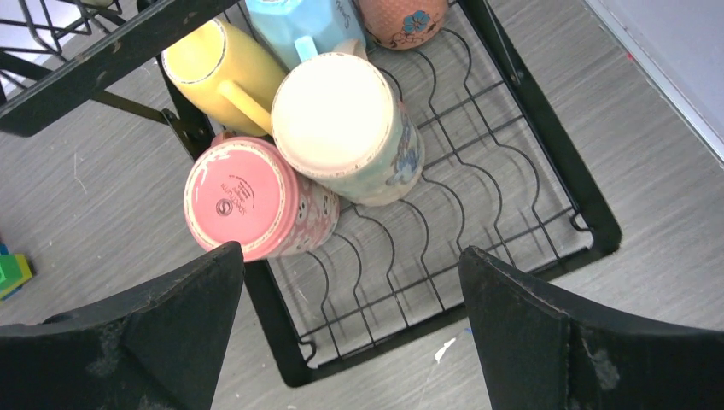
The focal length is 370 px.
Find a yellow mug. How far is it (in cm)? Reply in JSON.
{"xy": [222, 70], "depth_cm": 27.5}
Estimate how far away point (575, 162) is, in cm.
28.0
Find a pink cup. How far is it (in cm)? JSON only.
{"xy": [257, 205], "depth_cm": 24.6}
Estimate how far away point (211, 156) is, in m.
0.250
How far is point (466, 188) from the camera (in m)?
0.351
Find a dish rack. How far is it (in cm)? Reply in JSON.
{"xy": [350, 298], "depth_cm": 36.7}
